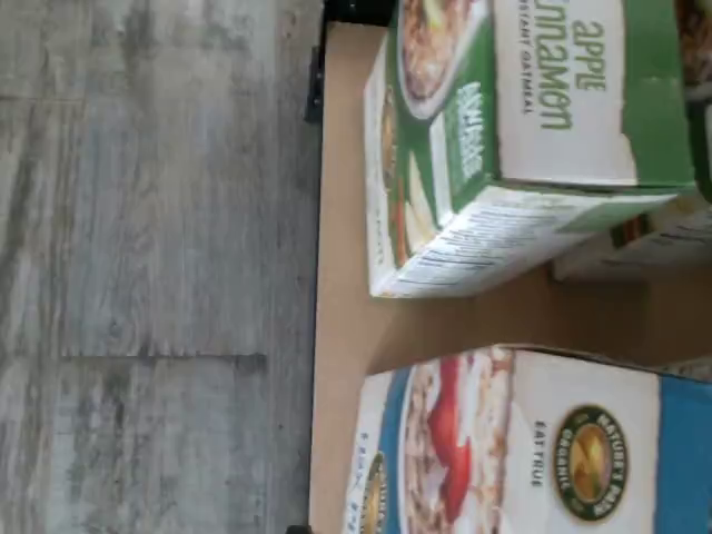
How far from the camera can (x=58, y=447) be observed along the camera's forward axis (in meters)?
0.42

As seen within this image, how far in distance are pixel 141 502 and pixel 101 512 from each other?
0.02 meters

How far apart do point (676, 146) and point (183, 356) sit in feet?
1.09

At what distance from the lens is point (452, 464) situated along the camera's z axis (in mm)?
208

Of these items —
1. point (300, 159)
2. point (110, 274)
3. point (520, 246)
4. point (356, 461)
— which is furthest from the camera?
point (300, 159)

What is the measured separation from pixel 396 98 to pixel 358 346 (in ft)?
0.47

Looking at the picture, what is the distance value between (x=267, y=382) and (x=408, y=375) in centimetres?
19.5

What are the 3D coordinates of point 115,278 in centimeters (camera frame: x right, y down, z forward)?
(-16.6, 0.0, 44.7)

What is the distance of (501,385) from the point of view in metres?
0.18

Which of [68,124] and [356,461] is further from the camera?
[68,124]

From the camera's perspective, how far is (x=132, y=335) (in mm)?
440

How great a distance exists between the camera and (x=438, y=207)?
0.24 meters

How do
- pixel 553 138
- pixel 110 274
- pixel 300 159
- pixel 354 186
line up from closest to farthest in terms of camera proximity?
pixel 553 138 → pixel 354 186 → pixel 110 274 → pixel 300 159

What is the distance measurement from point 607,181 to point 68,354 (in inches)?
14.22

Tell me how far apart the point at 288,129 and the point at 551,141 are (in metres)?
0.32

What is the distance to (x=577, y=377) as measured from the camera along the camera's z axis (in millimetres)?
181

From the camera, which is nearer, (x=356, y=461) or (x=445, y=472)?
(x=445, y=472)

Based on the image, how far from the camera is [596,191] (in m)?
0.20

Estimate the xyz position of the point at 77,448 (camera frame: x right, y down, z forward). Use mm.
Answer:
(-180, 106, 422)

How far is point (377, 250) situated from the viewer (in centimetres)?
34.8

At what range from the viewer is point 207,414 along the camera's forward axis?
436mm

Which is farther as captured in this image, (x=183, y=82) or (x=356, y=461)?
(x=183, y=82)

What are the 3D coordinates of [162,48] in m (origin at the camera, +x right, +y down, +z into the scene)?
(-0.146, -0.166, 0.486)
